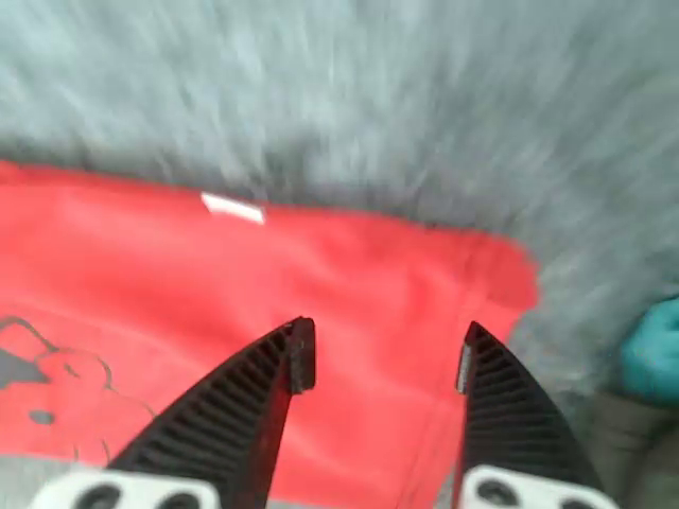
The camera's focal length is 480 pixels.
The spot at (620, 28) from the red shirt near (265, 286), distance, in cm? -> 12.0 cm
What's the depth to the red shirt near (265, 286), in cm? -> 16.1 cm
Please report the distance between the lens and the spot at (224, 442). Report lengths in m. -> 0.085 m
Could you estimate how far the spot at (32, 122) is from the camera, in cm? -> 13.5 cm
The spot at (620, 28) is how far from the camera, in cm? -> 11.2 cm
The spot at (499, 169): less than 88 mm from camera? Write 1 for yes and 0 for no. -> 0
